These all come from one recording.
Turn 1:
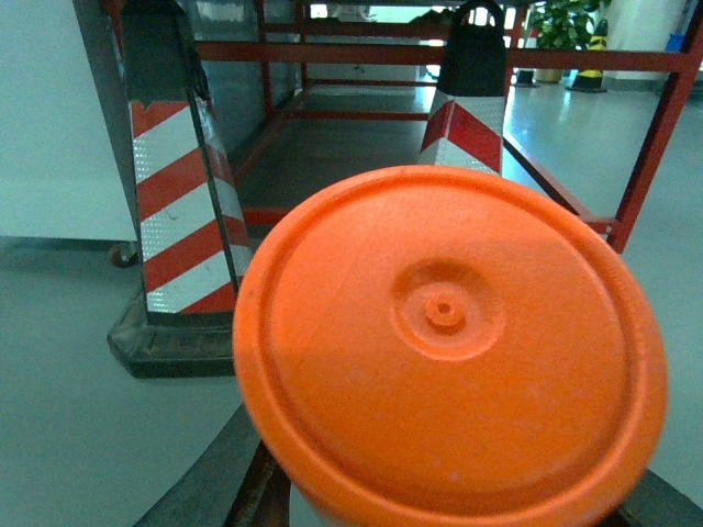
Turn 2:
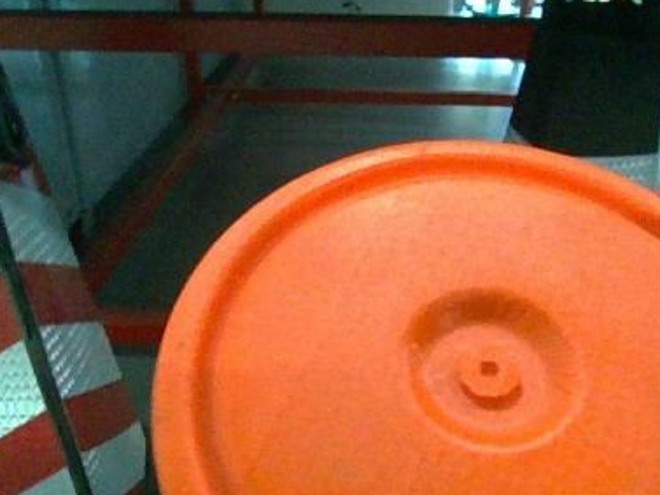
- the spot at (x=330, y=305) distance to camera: 6.3 centimetres
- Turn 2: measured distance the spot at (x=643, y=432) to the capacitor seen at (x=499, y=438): 1.3 centimetres
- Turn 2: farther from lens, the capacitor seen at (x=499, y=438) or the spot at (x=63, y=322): the spot at (x=63, y=322)
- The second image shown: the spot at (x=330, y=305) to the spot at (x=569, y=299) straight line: 2.1 centimetres
